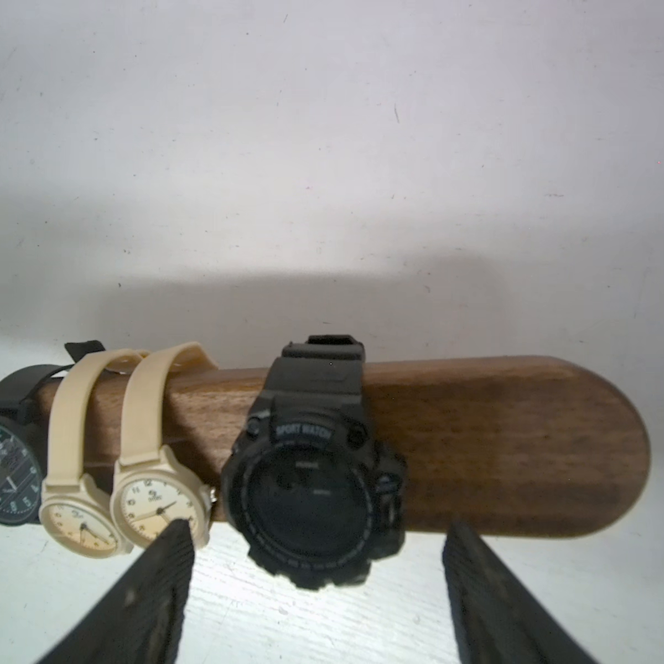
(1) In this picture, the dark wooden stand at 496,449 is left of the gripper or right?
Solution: I'm going with right.
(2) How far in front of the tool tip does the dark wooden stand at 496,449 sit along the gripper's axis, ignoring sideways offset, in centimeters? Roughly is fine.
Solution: Approx. 2 centimeters.
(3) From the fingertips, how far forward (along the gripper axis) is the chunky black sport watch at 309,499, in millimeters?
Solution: 13 millimeters.
